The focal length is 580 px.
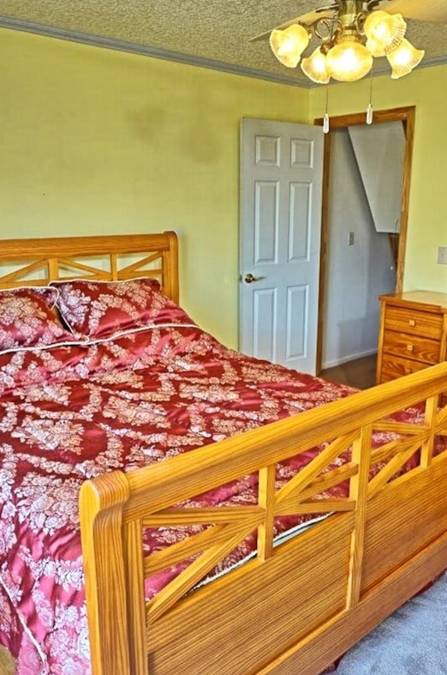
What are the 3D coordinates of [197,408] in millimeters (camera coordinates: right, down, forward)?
(-103, 281, 2280)

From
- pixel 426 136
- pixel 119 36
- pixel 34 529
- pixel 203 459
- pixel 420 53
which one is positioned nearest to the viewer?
pixel 203 459

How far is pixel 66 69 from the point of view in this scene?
10.3 feet

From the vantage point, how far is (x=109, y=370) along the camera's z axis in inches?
109

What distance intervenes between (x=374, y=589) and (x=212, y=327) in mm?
2457

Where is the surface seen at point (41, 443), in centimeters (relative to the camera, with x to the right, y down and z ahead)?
(-62, 36, 197)

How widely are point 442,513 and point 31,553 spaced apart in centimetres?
140

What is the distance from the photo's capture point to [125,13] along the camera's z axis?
2.73 metres

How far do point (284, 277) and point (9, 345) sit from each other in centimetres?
224

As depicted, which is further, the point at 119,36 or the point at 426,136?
the point at 426,136

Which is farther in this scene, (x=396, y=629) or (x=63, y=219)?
(x=63, y=219)

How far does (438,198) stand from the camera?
3737 millimetres

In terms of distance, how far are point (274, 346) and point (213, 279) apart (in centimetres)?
73

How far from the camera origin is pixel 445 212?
3.71 metres

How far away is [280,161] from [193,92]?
781 millimetres

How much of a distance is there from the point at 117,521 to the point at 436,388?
1.16 m

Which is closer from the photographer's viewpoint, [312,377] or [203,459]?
[203,459]

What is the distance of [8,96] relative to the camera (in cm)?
296

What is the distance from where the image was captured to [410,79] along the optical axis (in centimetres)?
375

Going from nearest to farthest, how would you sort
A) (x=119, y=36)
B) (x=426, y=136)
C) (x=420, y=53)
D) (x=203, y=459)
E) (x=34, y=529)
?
(x=203, y=459) < (x=34, y=529) < (x=420, y=53) < (x=119, y=36) < (x=426, y=136)

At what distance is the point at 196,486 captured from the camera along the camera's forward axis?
1.22 meters

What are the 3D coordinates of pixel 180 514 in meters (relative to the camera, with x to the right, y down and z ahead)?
(-0.09, 0.37, 1.21)

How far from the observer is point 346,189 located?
4974 mm
